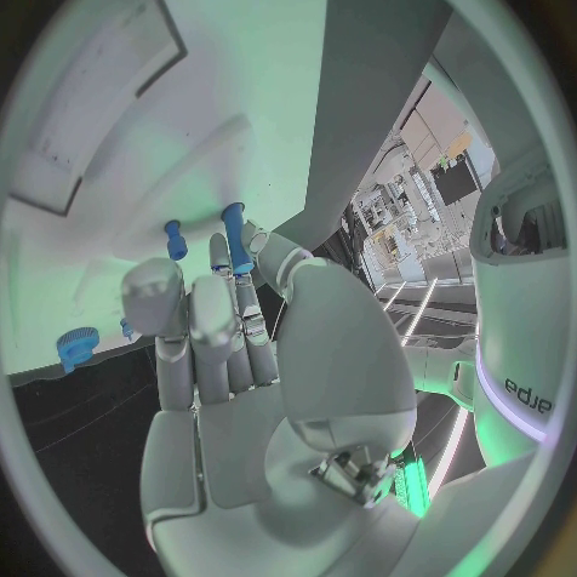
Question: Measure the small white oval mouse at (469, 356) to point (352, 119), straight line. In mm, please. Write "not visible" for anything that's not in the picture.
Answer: not visible

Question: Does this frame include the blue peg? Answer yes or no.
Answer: yes

